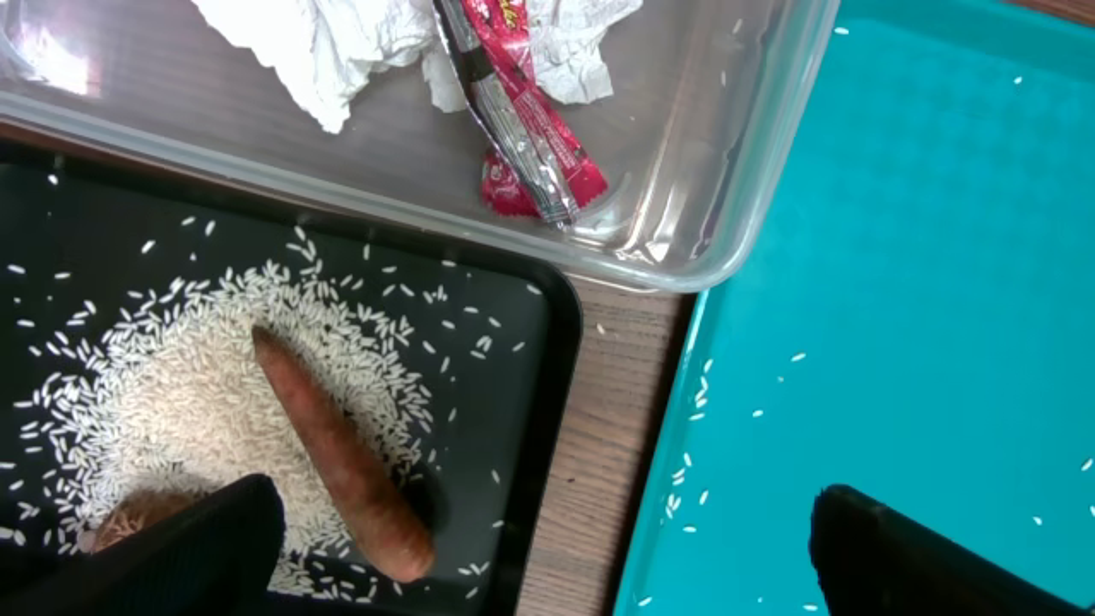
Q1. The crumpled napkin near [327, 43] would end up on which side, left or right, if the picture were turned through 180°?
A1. right

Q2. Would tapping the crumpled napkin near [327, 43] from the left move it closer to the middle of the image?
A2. yes

